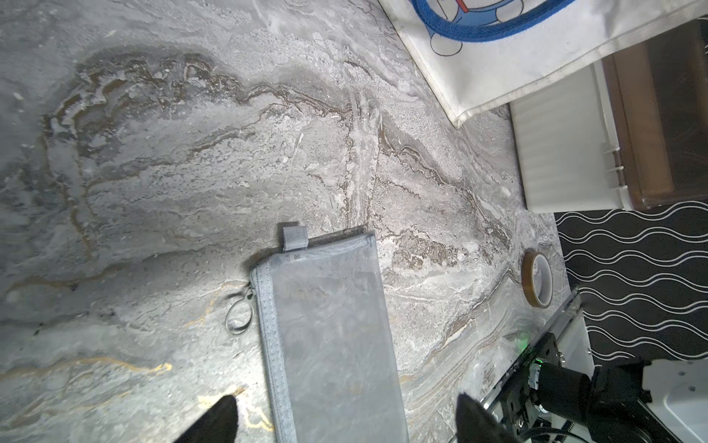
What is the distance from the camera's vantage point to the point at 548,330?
0.493 metres

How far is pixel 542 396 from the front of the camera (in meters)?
0.368

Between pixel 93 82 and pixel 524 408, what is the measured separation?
0.575 metres

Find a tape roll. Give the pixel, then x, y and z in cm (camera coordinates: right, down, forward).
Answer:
(538, 277), at (35.8, 12.0, 46.7)

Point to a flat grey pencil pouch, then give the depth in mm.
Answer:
(329, 326), 218 mm

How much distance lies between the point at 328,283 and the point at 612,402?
1.256ft

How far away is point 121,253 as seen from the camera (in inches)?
5.83

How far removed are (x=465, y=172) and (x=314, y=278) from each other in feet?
0.822

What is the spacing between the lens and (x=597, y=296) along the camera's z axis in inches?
21.98

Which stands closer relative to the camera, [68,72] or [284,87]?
[68,72]

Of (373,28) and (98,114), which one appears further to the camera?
(373,28)

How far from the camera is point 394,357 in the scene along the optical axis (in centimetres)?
26.4

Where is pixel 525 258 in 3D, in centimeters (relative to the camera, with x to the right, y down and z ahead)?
(31.6, 8.1, 44.2)

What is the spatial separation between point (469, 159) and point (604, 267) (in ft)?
1.526

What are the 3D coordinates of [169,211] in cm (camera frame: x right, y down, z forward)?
(-11.6, 0.1, 16.1)

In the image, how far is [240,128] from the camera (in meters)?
0.184

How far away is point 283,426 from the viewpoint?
0.625 ft

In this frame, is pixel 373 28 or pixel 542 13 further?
pixel 373 28

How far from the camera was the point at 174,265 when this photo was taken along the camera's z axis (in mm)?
162
